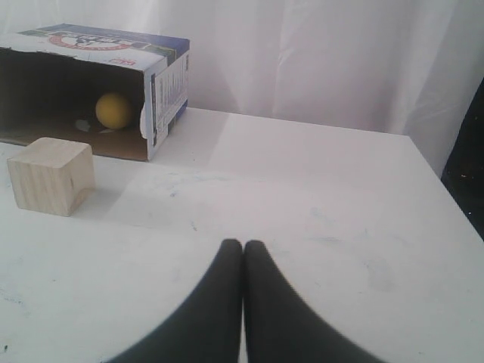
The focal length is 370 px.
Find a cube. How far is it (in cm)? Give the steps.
Location: (51, 172)
Endpoints: (45, 212), (56, 139)
Span in the image = √((56 − 45)² + (212 − 139)²) = 74 px
Actual span ≈ 8.2 cm
Distance = focal length × actual span ÷ span in the image = 370 × 8.2 ÷ 74 = 41.0 cm
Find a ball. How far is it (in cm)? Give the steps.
Location: (113, 106)
Endpoints: (95, 111), (131, 111)
Span in the image = 131 − 95 = 36 px
Actual span ≈ 5.4 cm
Distance = focal length × actual span ÷ span in the image = 370 × 5.4 ÷ 36 = 55.5 cm
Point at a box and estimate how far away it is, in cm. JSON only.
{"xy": [57, 68], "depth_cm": 65.2}
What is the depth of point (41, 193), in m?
0.401
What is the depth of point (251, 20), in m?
0.686
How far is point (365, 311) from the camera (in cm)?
34.6
